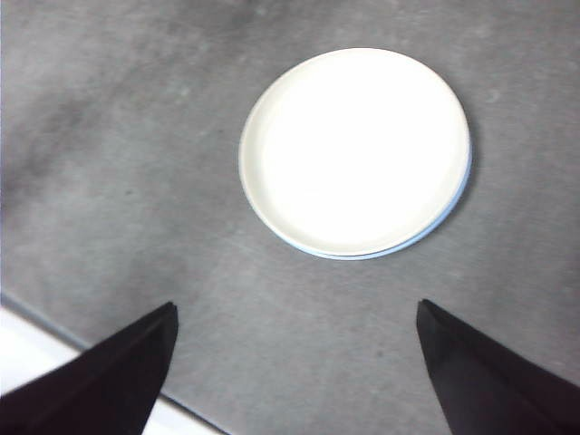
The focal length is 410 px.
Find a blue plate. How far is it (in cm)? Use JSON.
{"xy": [452, 204], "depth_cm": 34.1}
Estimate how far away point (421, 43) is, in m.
0.429
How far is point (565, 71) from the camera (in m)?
0.378
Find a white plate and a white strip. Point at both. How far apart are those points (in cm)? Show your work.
White plate: at (352, 150), depth ≈ 39.8 cm
White strip: at (35, 363), depth ≈ 40.2 cm
Offset in the image plane ≈ 37.4 cm
Depth offset = 40.2 − 39.8 = 0.4 cm
Total distance = √(offset in the image plane² + depth offset²) = √(37.4² + 0.4²) = 37.4 cm
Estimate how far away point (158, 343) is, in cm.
10.7
